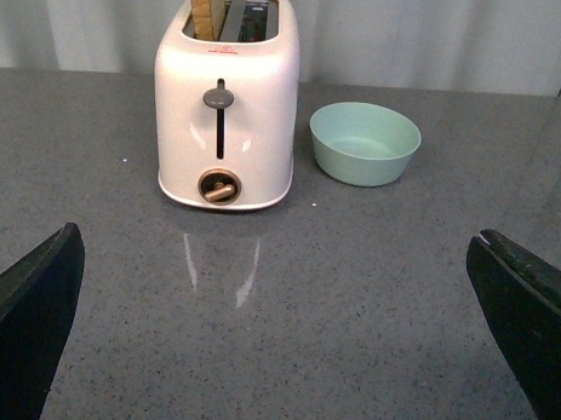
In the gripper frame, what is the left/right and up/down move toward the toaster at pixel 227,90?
Left by 0.9 centimeters / down by 8.8 centimeters.
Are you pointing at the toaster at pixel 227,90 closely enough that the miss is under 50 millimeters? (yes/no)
No.
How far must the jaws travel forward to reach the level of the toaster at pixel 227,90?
Approx. 27.9 centimeters.
